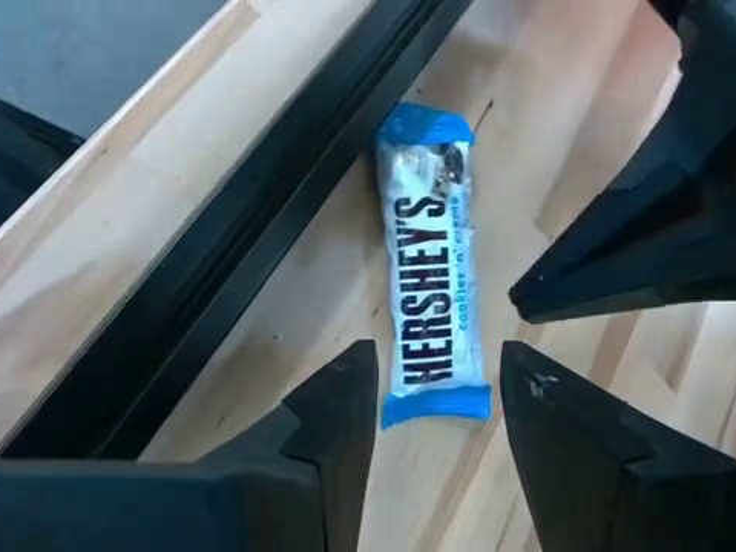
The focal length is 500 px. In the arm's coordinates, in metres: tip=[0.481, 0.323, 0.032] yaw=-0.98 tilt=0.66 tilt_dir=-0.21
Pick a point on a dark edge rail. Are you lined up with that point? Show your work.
Dark edge rail: at (100, 413)
Where the gripper would land if it went straight down: (374, 358)
Gap right in the picture ≈ -0.066 m
Gap up in the picture ≈ -0.006 m
Picture right, in the arm's axes = (cos(yaw), sin(yaw)) = (cos(-0.98), sin(-0.98)) = (0.557, -0.830)
Picture up, in the arm's axes = (-sin(yaw), cos(yaw)) = (0.830, 0.557)
Move = gap right × picture right + gap up × picture up = -0.066 × (0.557, -0.830) + (-0.006) × (0.830, 0.557) = (-0.042, 0.051) m
New position = tip + move = (0.481, 0.323) + (-0.042, 0.051) = (0.439, 0.374) m
Distance to move = √((-0.042)² + 0.051²) = 0.066 m
Lined up (within 0.02 m)? 0.066 ≥ 0.02, so no
